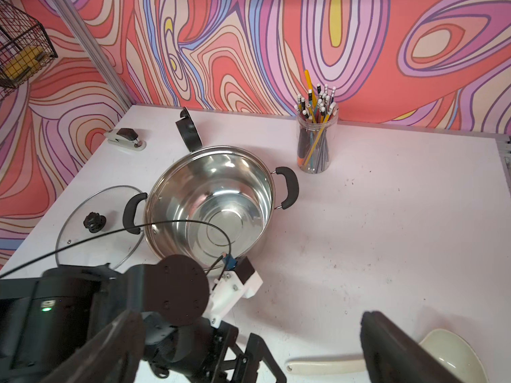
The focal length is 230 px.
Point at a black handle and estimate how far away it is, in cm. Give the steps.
Pixel: (131, 206)
Edges: (129, 232), (137, 194)
Size in pixels = √((137 − 129)² + (232 − 194)²) = 39 px
Real size ≈ 7.8 cm
Distance = focal length × real size ÷ size in pixels = 230 × 7.8 ÷ 39 = 46.0 cm
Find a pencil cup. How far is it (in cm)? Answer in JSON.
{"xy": [315, 135], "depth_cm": 48.0}
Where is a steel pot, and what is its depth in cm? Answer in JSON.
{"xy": [216, 188], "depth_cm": 57.4}
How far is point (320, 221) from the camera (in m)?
0.509
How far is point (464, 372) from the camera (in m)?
0.345
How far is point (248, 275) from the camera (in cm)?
32.1
